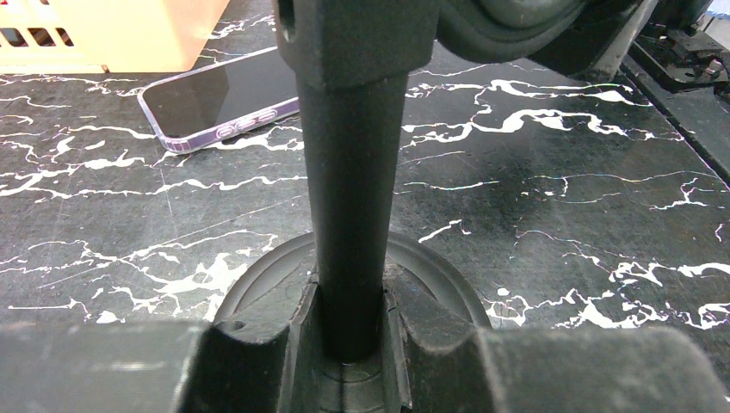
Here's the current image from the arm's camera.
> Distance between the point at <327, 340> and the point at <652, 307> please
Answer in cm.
About 14.7 centimeters
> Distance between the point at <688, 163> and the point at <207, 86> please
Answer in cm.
About 31.2 centimeters
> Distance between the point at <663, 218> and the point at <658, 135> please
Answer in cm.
About 7.7 centimeters
